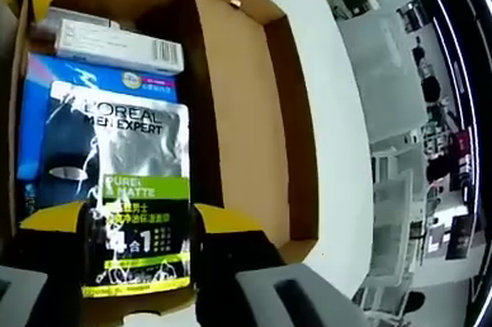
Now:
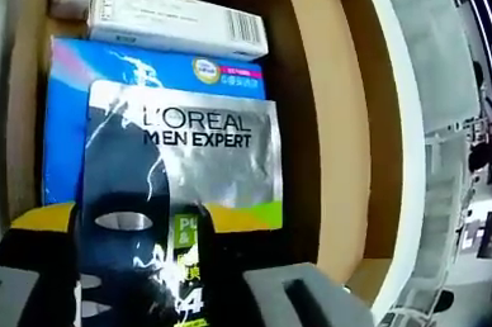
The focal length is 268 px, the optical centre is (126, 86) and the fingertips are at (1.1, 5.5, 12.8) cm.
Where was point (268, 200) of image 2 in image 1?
[176, 175]
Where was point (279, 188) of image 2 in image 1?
[186, 167]
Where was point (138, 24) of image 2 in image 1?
[88, 48]
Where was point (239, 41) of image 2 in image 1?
[160, 61]
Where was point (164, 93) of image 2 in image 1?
[100, 92]
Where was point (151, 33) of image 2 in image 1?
[96, 54]
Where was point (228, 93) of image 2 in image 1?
[147, 96]
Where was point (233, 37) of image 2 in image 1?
[156, 58]
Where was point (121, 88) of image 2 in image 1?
[71, 87]
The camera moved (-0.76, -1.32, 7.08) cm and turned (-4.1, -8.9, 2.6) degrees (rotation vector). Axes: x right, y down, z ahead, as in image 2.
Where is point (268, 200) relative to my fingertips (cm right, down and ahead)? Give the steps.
Same point in image 1: (176, 175)
Lens distortion: too large to triangulate
Depth by eye ≈ 13.5 cm
Right of the camera ≈ 8.6 cm
Down from the camera ≈ 6.9 cm
Offset = (right, down, depth) − fingertips = (8.6, 6.9, 13.5) − (1.1, 5.5, 12.8) = (7.5, 1.4, 0.7) cm
Between the fingers? no
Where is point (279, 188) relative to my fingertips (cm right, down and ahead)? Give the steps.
Same point in image 1: (186, 167)
Lens distortion: too large to triangulate
Depth by eye ≈ 13.9 cm
Right of the camera ≈ 9.6 cm
Down from the camera ≈ 6.4 cm
Offset = (right, down, depth) − fingertips = (9.6, 6.4, 13.9) − (1.1, 5.5, 12.8) = (8.5, 0.9, 1.1) cm
Between the fingers? no
